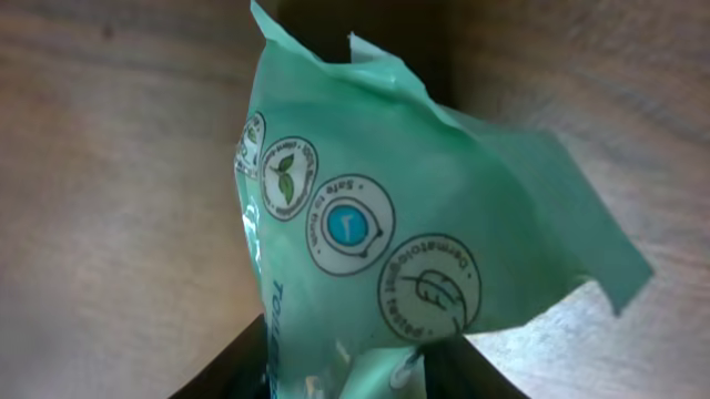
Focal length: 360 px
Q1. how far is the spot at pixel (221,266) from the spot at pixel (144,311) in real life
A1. roughly 4.8 cm

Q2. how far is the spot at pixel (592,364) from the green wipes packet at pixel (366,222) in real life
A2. roughly 9.6 cm

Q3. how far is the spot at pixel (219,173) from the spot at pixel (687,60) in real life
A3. roughly 11.7 cm

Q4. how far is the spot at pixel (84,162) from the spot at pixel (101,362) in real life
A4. roughly 10.4 cm

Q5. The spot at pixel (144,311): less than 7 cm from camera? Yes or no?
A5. no

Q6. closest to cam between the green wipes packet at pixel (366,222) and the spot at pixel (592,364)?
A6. It looks like the green wipes packet at pixel (366,222) is nearer.

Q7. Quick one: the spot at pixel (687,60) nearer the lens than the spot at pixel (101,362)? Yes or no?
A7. yes

